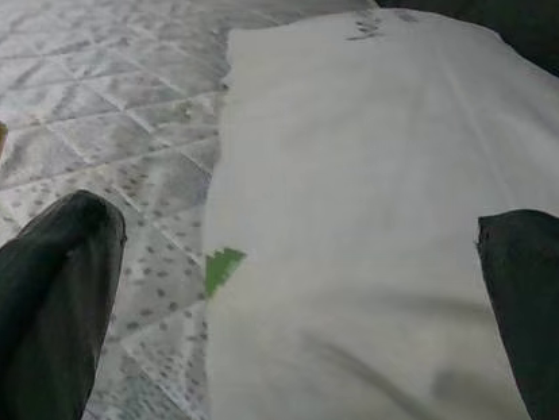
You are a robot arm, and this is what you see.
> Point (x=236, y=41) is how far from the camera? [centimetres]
About 68.1cm
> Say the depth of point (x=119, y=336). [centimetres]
About 37.6cm
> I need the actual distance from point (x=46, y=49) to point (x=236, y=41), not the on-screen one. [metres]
About 0.290m
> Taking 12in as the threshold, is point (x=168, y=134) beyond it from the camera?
Yep
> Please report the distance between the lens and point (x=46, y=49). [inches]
About 29.9in
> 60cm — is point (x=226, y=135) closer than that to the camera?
Yep
